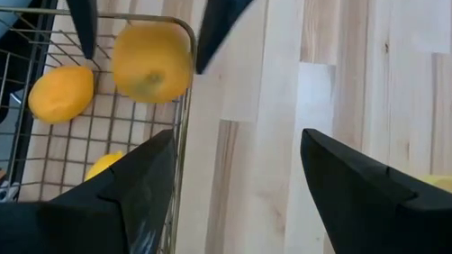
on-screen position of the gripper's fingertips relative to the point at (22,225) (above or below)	above
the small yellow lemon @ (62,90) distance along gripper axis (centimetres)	20.0
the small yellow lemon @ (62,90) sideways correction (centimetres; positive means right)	-17.3
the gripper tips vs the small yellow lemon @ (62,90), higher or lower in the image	lower
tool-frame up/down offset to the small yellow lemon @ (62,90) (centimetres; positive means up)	-5.1
